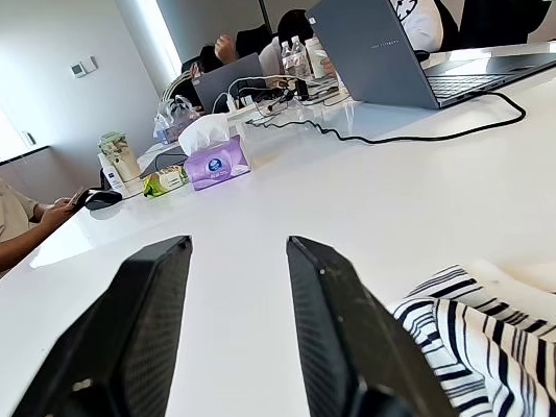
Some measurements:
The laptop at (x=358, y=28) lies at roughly 56.2 centimeters from the camera.
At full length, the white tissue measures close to 10.5 centimeters.
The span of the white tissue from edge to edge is 5.8 centimeters.
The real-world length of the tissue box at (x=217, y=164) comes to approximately 11.2 centimeters.
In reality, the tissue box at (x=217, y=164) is 6.8 centimeters wide.
